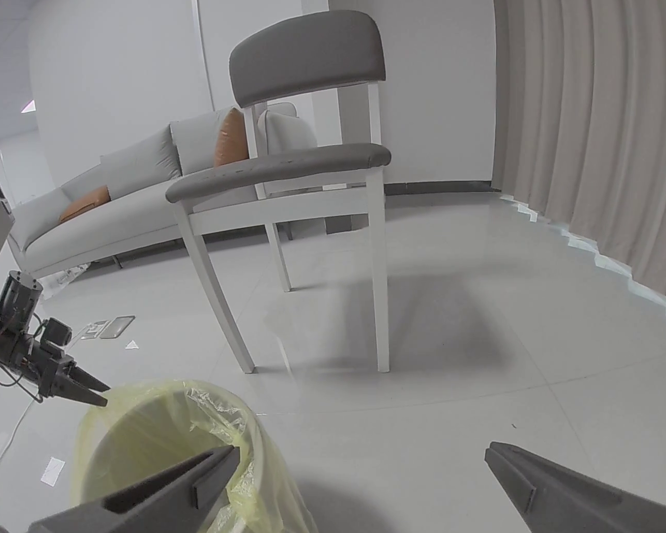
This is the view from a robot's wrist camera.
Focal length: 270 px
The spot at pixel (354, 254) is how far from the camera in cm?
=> ~115.4 cm.
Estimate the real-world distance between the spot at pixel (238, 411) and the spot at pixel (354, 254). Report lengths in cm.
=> ~94.8 cm.
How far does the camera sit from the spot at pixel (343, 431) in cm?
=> ~44.3 cm.
